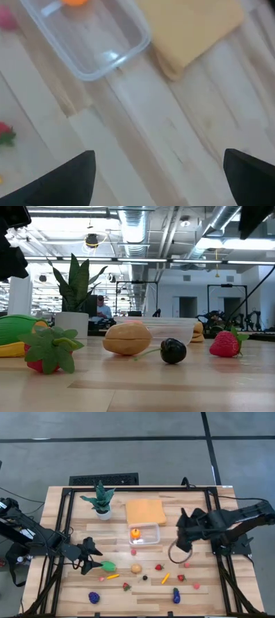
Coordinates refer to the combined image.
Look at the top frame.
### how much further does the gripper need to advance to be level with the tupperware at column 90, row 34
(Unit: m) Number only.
0.268

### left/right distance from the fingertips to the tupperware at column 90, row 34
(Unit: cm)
left: 8.5

